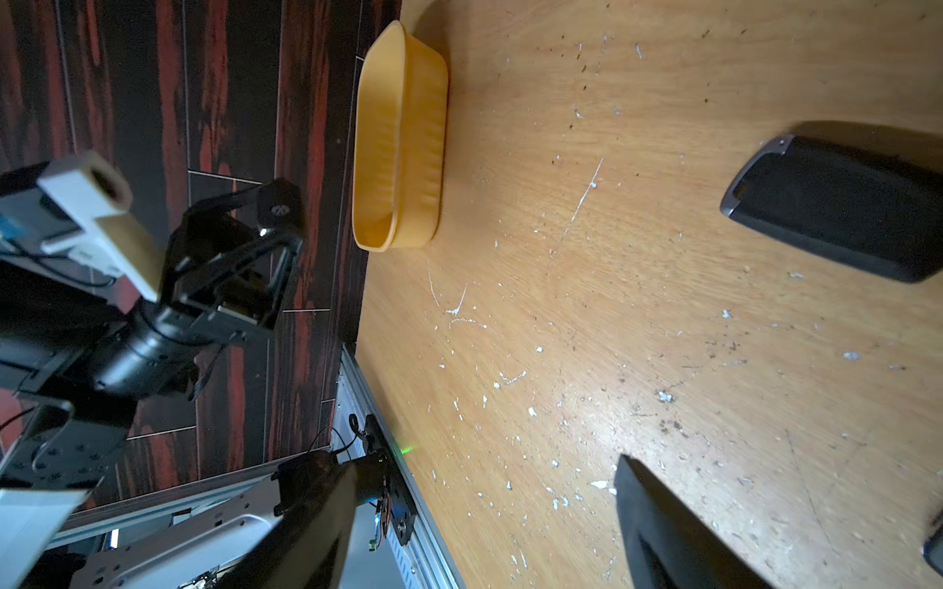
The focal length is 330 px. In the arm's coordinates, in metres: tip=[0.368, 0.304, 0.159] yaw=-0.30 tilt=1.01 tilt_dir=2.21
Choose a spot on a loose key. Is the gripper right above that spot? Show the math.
Loose key: pixel (837, 209)
Going straight down, the gripper lands at: (691, 399)
Gap right in the picture ≈ 0.062 m
Gap up in the picture ≈ 0.084 m
Picture right, in the arm's axes = (cos(yaw), sin(yaw)) = (cos(-0.30), sin(-0.30)) = (0.955, -0.296)
Picture up, in the arm's axes = (-sin(yaw), cos(yaw)) = (0.296, 0.955)
Move = gap right × picture right + gap up × picture up = 0.062 × (0.955, -0.296) + 0.084 × (0.296, 0.955) = (0.084, 0.062) m
New position = tip + move = (0.368, 0.304) + (0.084, 0.062) = (0.452, 0.366) m
Distance to move = √(0.084² + 0.062²) = 0.104 m
Lined up (within 0.02 m)? 0.104 ≥ 0.02, so no
